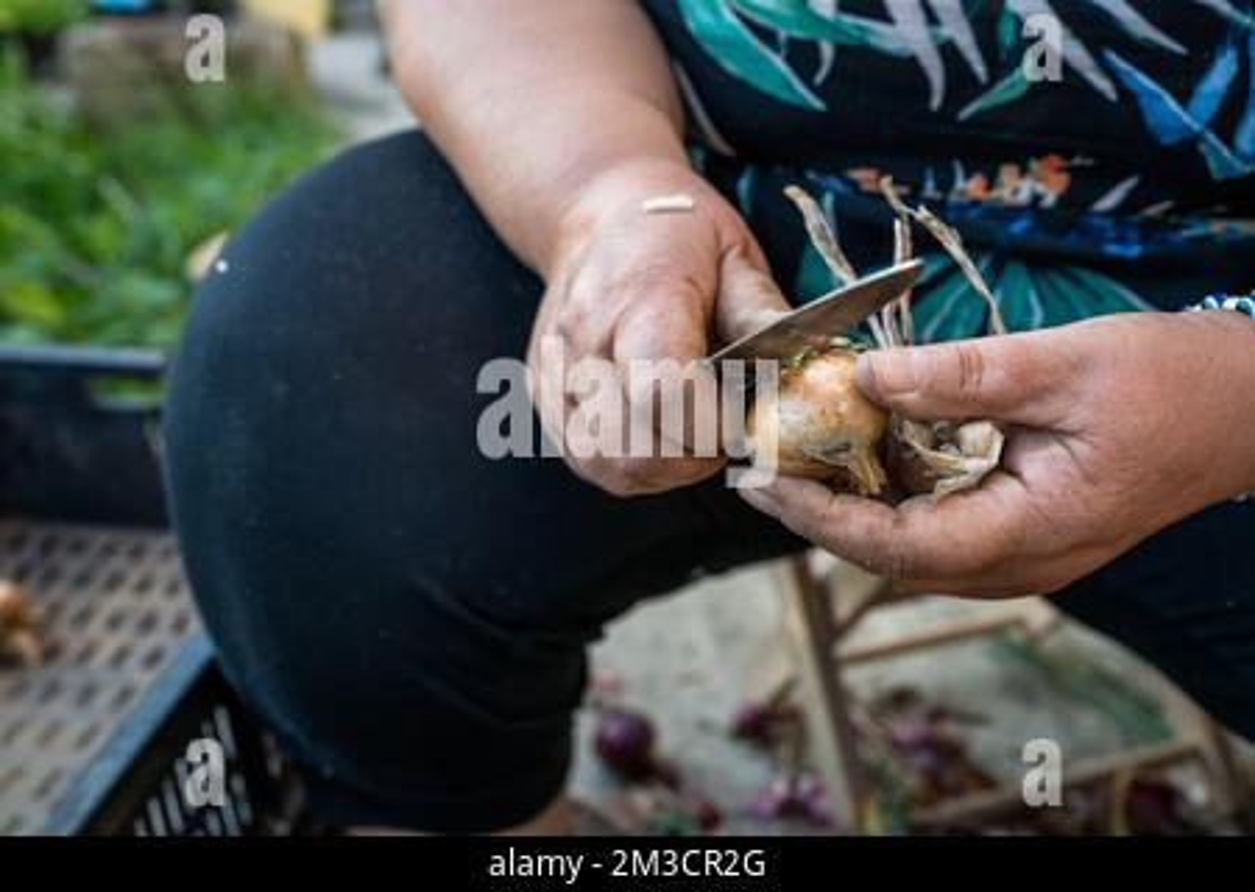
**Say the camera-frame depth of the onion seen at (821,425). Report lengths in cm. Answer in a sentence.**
In this image, the depth of the onion seen at (821,425) is roughly 55.1 centimeters.

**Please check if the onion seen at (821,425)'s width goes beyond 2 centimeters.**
Yes.

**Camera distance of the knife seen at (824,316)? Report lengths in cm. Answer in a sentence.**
The knife seen at (824,316) appears at a camera distance of 53.9 centimeters.

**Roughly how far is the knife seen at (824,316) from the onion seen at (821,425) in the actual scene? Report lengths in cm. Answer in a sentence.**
A string stretched from the knife seen at (824,316) to the onion seen at (821,425) would measure 3.1 centimeters.

